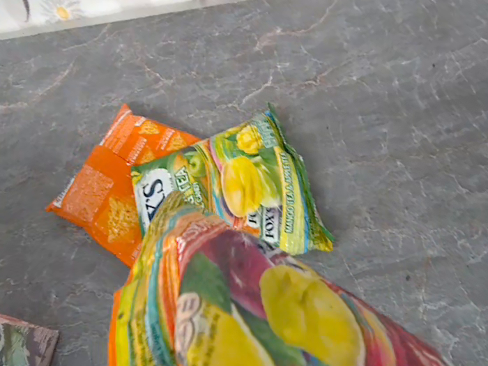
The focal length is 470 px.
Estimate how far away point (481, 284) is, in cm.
31.1
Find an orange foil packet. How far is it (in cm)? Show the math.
Location: (93, 202)
Edges: (90, 234), (164, 125)
Span in the image = √((164 − 90)² + (234 − 125)²) = 132 px
Physical span ≈ 12.0 cm
Depth = focal length × physical span ÷ span in the image = 470 × 12.0 ÷ 132 = 42.7 cm
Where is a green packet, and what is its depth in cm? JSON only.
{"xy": [238, 173], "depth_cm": 39.2}
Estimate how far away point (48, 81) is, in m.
0.618
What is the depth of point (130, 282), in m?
0.111
